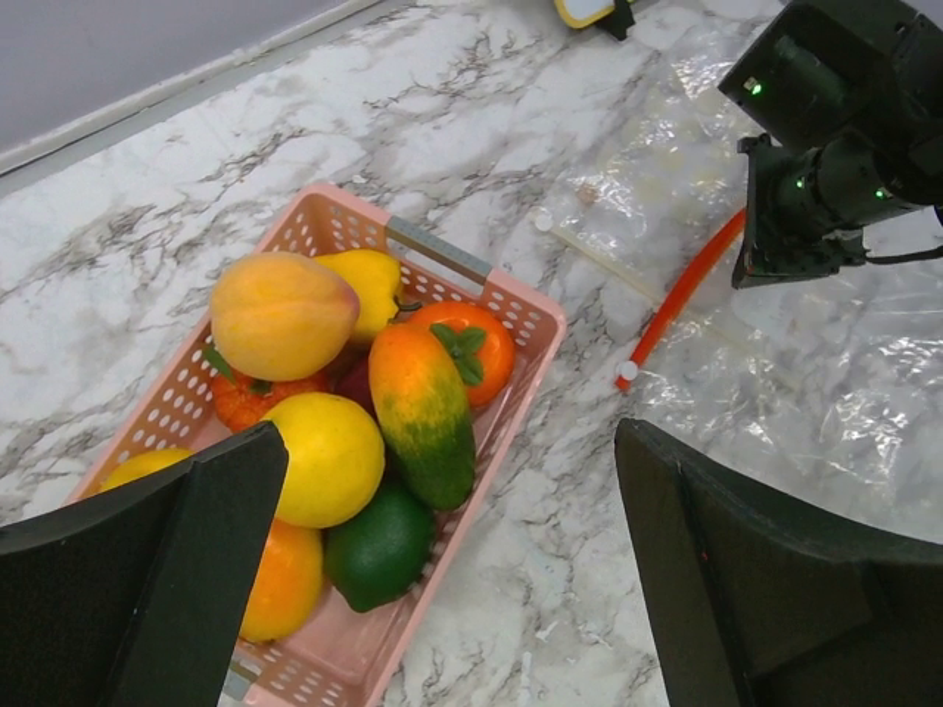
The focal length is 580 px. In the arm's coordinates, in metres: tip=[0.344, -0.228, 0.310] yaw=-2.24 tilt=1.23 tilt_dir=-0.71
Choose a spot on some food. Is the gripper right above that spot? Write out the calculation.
Food: pixel (283, 312)
Where the gripper would land: (422, 518)
Offset right in the image ~ -0.083 m
Offset up in the image ~ 0.105 m
Image right, in the arm's axes = (cos(yaw), sin(yaw)) = (cos(-2.24), sin(-2.24)) = (-0.620, -0.784)
Image up, in the arm's axes = (-sin(yaw), cos(yaw)) = (0.784, -0.620)
Move = offset right * image right + offset up * image up = -0.083 * (-0.620, -0.784) + 0.105 * (0.784, -0.620) = (0.134, 0.000) m
Target = tip + move = (0.344, -0.228) + (0.134, 0.000) = (0.478, -0.228) m
Distance to move = sqrt(0.134**2 + 0.000**2) = 0.134 m
Lined up (within 0.02 m)? 0.134 >= 0.02, so no
